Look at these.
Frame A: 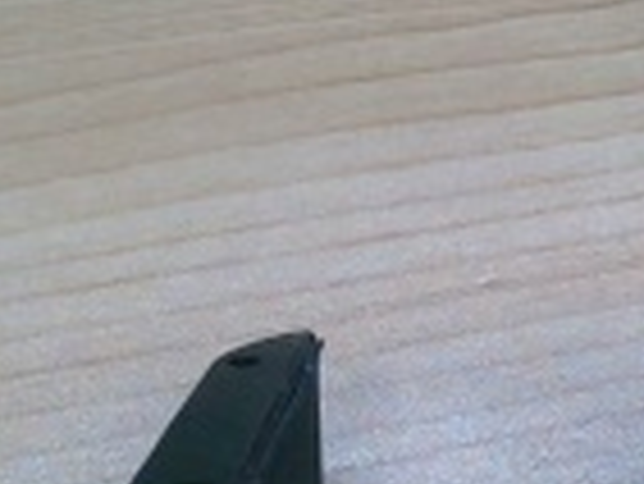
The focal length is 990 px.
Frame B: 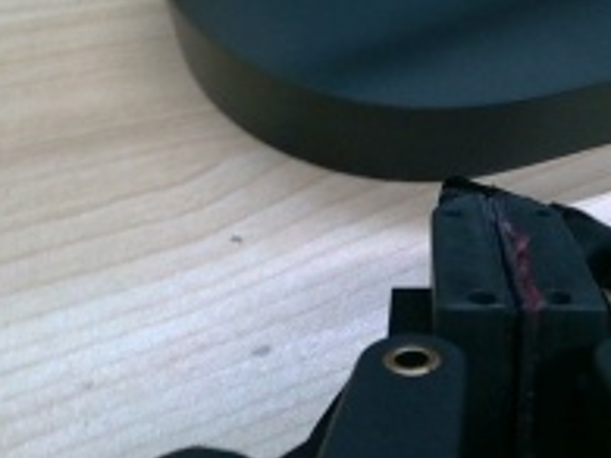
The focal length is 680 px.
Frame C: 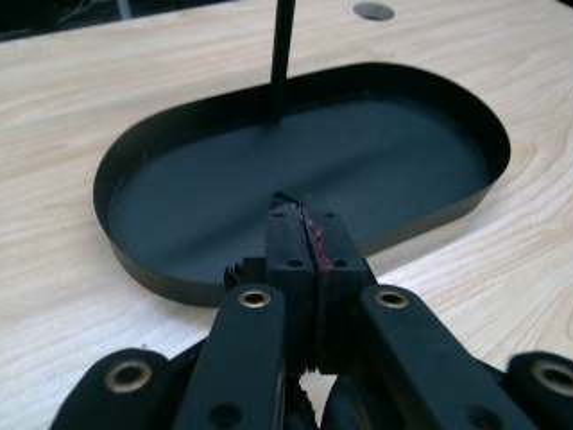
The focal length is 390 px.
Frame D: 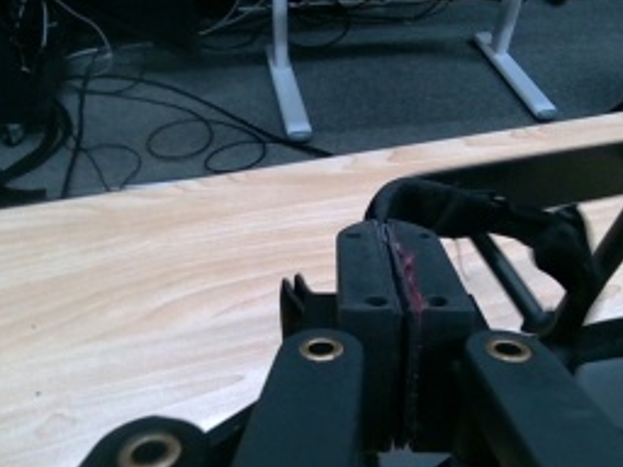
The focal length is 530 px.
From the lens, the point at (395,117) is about 59.6 inches away.
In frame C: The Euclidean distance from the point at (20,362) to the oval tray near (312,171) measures 8.4 inches.
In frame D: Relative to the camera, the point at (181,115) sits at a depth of 58.4 inches.
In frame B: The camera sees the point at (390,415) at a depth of 2.5 inches.
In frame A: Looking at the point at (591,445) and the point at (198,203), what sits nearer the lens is the point at (591,445).
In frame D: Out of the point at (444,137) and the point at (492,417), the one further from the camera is the point at (444,137).
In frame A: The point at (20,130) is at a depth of 5.7 inches.
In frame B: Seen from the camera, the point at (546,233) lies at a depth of 4.0 inches.
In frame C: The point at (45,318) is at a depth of 8.0 inches.
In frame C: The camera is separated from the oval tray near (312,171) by 11.4 inches.
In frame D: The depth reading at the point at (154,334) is 12.8 inches.
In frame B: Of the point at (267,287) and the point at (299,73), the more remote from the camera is the point at (299,73).
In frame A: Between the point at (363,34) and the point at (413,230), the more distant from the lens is the point at (363,34).
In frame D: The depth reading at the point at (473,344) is 2.9 inches.
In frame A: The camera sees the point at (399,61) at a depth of 5.8 inches.
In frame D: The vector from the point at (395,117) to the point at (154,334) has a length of 51.1 inches.
